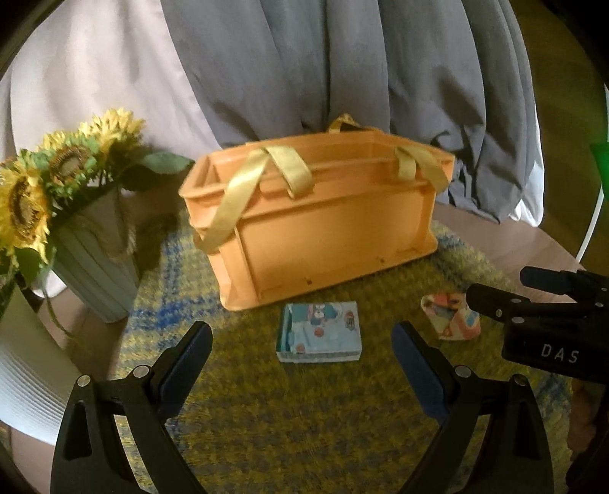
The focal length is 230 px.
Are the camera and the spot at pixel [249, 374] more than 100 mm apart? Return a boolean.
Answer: True
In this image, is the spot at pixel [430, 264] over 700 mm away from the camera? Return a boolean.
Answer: False
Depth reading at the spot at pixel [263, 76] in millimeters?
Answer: 261
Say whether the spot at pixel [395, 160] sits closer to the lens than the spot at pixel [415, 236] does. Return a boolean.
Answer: True
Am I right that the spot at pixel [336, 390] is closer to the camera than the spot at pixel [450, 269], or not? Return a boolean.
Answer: True
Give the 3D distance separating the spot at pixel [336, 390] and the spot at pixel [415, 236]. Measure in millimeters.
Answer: 207
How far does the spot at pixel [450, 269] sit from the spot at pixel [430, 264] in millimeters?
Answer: 30
